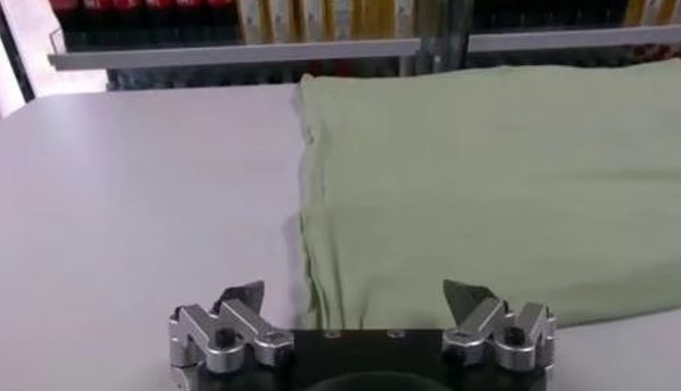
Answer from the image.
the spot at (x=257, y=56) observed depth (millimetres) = 1030
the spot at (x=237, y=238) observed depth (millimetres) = 304
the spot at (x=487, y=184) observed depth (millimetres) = 355
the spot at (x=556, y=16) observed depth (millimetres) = 1073
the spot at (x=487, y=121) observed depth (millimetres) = 457
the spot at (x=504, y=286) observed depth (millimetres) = 262
